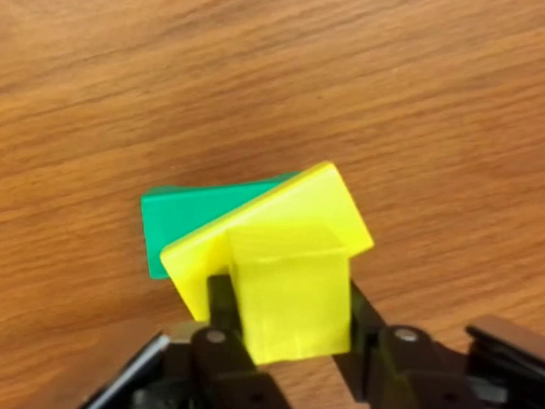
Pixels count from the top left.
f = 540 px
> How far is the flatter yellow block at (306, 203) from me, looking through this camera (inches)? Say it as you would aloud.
six inches
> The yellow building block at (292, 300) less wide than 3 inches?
yes
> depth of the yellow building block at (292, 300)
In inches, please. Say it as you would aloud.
six inches
